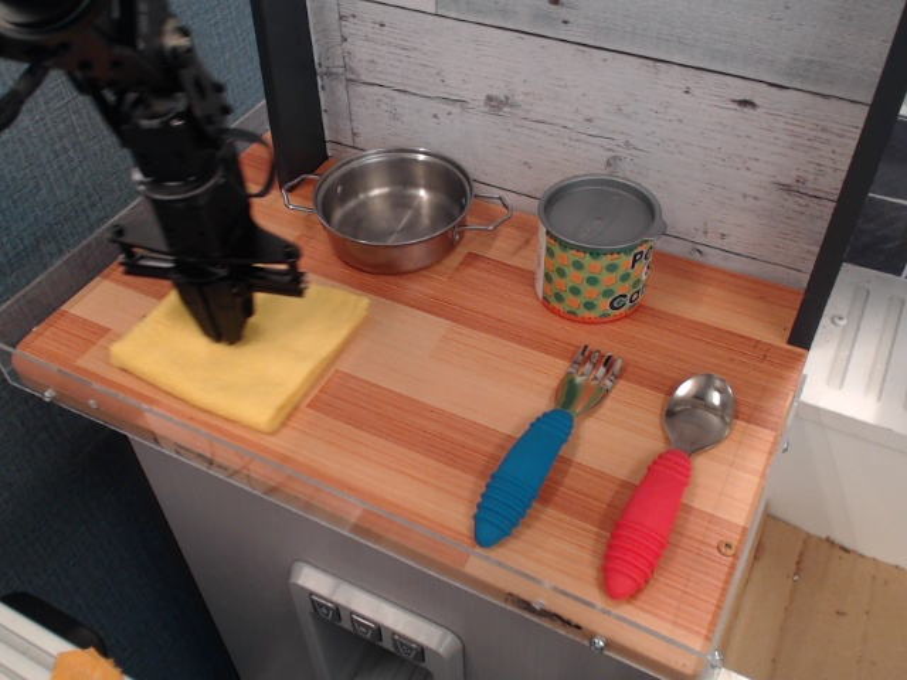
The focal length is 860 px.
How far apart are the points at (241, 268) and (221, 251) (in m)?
0.017
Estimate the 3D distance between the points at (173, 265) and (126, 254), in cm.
3.0
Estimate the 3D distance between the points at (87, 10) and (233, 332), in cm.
22.0
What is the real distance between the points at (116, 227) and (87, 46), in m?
0.155
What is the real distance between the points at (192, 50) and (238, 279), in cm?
12.2
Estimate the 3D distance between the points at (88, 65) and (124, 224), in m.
0.134
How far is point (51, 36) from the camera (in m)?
0.280
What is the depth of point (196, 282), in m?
0.451
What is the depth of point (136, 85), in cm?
35.3
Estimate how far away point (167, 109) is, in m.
0.380
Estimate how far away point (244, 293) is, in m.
0.455
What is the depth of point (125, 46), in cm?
31.6
